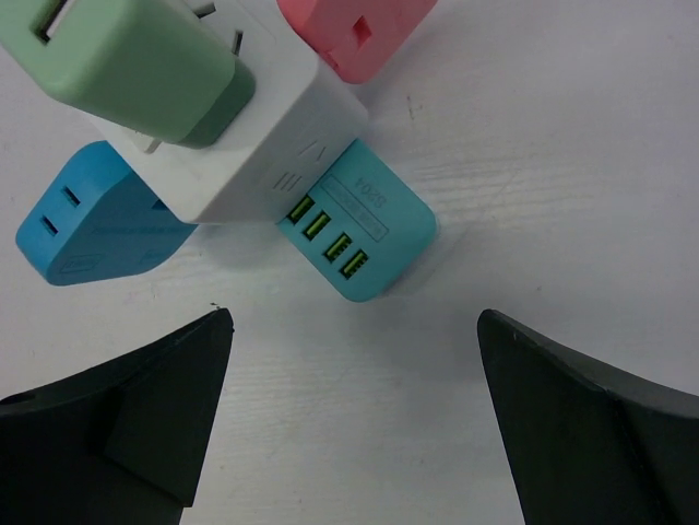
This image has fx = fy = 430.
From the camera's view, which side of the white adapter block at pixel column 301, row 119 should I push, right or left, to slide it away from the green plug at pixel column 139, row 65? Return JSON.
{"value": "left"}

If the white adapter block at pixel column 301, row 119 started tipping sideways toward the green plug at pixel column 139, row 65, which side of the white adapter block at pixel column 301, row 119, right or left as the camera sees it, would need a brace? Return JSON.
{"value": "left"}

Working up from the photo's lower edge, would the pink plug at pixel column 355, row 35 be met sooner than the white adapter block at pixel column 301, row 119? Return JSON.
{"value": "no"}

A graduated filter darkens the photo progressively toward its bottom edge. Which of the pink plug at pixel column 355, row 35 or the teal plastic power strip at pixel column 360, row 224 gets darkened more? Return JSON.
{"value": "the teal plastic power strip"}

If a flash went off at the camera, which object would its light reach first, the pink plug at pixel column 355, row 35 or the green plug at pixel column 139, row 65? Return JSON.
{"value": "the green plug"}

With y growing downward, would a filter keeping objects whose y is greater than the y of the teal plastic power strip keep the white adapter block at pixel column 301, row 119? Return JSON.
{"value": "no"}

